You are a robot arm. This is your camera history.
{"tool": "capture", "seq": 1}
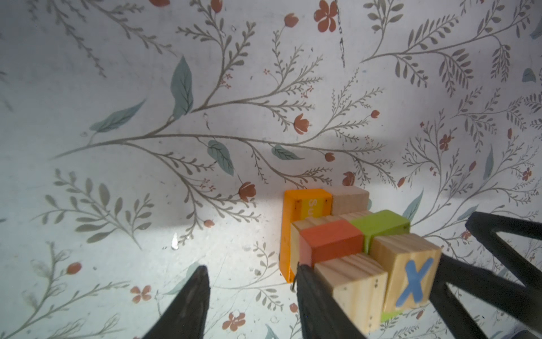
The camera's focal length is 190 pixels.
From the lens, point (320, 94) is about 12.3 centimetres away.
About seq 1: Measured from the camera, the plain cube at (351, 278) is 8.2 centimetres away.
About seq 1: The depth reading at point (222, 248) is 12.7 centimetres.
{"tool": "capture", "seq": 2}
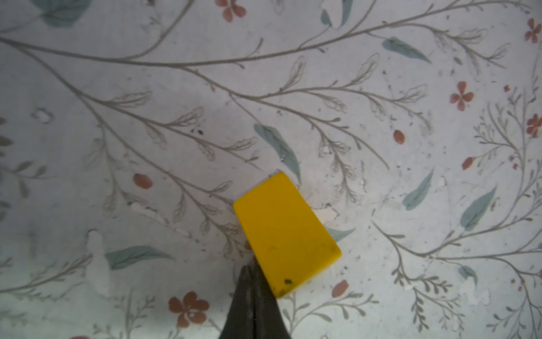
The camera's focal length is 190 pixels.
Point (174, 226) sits 9.0 centimetres from the camera.
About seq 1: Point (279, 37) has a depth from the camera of 11.0 centimetres.
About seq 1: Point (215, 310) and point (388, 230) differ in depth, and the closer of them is point (388, 230).
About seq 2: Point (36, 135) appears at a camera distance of 7.6 centimetres.
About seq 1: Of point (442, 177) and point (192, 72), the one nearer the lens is point (192, 72).
